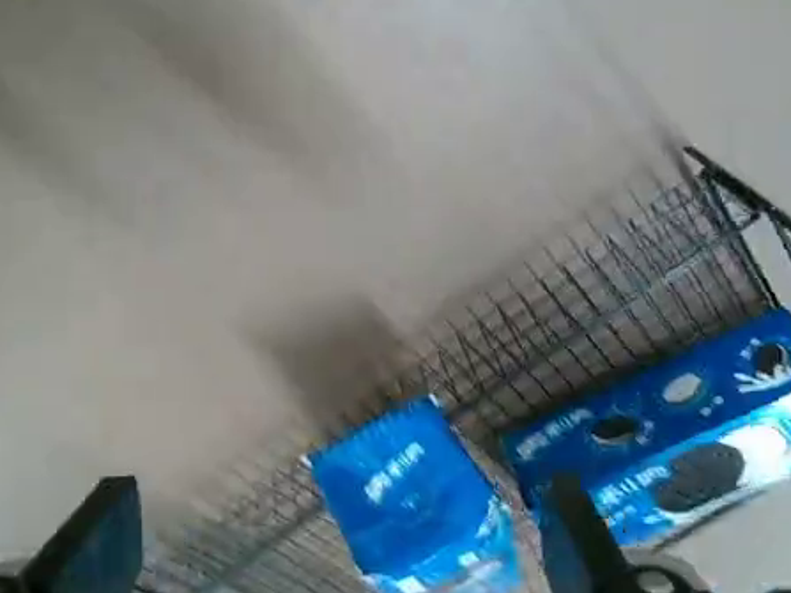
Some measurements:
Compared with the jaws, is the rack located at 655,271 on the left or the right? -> Right.
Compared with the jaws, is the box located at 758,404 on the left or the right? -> Right.
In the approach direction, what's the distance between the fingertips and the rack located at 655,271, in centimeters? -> Roughly 20.9 centimeters.
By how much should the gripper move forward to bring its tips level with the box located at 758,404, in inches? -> Roughly 6.9 inches.
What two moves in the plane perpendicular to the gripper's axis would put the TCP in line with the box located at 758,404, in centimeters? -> 19.1 centimeters to the right, 4.7 centimeters down.
